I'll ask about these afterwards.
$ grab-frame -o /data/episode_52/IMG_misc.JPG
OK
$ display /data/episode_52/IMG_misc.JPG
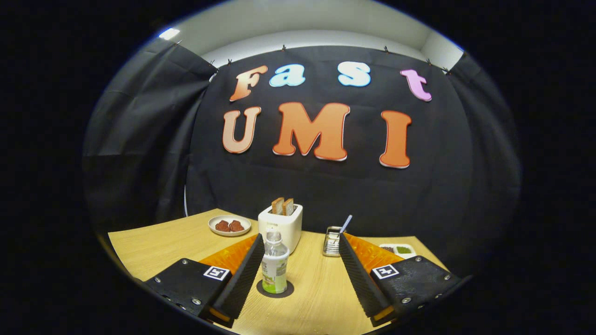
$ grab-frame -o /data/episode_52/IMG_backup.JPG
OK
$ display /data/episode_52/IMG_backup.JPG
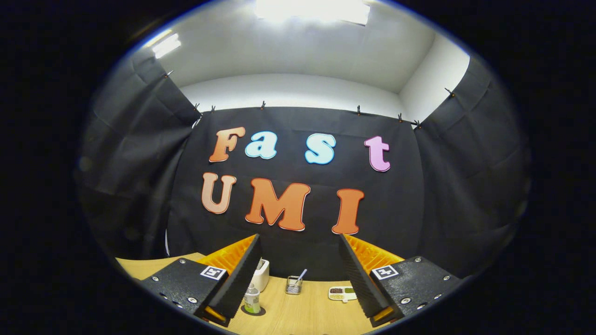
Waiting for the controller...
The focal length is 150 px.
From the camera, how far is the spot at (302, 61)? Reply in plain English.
From the viewpoint of this photo, the spot at (302, 61) is 1.639 m away.
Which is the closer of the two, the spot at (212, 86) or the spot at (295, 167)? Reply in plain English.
In the comparison between the spot at (212, 86) and the spot at (295, 167), the closer to the camera is the spot at (295, 167).
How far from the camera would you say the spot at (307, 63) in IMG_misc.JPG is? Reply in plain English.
The camera sees the spot at (307, 63) in IMG_misc.JPG at a depth of 0.681 m.
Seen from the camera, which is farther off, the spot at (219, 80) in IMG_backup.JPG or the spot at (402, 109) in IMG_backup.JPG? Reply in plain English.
Between the spot at (402, 109) in IMG_backup.JPG and the spot at (219, 80) in IMG_backup.JPG, the one that lies farther from the camera is the spot at (219, 80) in IMG_backup.JPG.
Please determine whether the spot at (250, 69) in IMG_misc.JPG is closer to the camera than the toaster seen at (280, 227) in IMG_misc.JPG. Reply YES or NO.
NO
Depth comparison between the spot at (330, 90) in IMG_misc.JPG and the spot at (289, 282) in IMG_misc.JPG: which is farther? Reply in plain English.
Checking the spot at (330, 90) in IMG_misc.JPG against the spot at (289, 282) in IMG_misc.JPG, the farther from the camera turns out to be the spot at (330, 90) in IMG_misc.JPG.
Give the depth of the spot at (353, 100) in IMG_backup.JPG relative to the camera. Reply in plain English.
From the lens, the spot at (353, 100) in IMG_backup.JPG is about 1.713 m away.
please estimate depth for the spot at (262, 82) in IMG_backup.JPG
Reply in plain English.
In camera coordinates, the spot at (262, 82) in IMG_backup.JPG has a depth of 1.827 m.
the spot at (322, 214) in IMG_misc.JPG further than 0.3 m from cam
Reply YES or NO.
YES
